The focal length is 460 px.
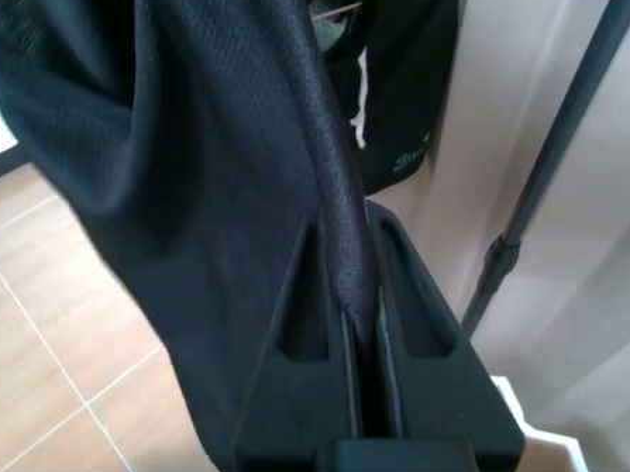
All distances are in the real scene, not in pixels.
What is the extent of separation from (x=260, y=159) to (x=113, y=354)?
1.28m

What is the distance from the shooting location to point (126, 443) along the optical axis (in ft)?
3.63

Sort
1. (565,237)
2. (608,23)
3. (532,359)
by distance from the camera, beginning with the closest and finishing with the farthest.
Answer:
(608,23) → (565,237) → (532,359)

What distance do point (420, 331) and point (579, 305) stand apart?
2.801 feet

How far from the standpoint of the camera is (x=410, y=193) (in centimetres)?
97.5

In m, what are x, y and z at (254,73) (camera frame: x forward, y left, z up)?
(0.128, 0.017, 0.046)

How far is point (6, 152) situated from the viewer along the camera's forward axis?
1.64 meters

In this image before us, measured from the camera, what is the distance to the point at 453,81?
71.7 centimetres

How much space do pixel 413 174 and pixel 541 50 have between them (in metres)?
0.36

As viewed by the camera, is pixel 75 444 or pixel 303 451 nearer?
pixel 303 451

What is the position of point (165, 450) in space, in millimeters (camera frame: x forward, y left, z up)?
(1102, 363, -522)

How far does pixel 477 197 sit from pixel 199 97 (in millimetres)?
794

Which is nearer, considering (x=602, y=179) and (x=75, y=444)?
(x=602, y=179)

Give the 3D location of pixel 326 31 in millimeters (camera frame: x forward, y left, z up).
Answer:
(575, -15, 258)

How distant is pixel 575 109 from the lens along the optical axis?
1.212ft

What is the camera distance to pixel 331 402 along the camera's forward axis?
0.08m

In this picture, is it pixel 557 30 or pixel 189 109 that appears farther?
pixel 557 30

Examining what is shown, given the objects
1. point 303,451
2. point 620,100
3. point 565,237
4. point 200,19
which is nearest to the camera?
point 303,451

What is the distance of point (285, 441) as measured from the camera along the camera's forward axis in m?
0.07

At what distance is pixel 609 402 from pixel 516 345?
20.0cm

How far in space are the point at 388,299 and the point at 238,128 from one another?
0.260ft

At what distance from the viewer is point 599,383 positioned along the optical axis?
2.850 feet

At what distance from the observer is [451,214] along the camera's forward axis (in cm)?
94.3
